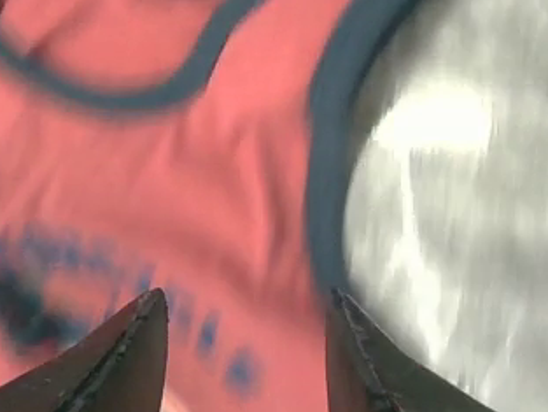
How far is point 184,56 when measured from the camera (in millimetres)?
305

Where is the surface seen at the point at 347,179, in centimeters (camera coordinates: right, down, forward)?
(3.0, -1.1, 28.7)

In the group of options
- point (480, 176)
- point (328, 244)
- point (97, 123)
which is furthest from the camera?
point (97, 123)

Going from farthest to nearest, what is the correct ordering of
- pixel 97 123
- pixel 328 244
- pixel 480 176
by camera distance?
pixel 97 123 > pixel 328 244 > pixel 480 176

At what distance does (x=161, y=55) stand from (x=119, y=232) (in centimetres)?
9.1

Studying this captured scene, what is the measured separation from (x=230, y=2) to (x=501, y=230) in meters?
0.14

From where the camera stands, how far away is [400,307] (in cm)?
28.3

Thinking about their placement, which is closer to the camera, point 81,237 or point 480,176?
point 480,176

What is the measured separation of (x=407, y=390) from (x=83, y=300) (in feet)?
0.96

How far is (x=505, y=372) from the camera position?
0.27 metres

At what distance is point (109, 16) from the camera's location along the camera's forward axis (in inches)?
12.62

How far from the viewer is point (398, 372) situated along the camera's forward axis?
9.6cm

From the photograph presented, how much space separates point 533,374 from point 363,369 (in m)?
0.19

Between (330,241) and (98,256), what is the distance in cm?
12.8

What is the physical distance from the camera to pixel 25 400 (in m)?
0.09

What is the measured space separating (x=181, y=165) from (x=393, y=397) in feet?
0.80

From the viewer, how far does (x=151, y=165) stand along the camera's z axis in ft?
1.08

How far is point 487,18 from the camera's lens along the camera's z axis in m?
0.26

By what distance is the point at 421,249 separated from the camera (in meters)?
0.28

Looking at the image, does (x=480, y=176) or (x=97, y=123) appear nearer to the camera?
(x=480, y=176)

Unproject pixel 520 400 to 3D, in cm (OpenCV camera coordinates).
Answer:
(9.6, 7.6, 26.6)

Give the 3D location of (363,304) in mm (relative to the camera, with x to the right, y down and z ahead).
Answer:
(37, 41, 290)
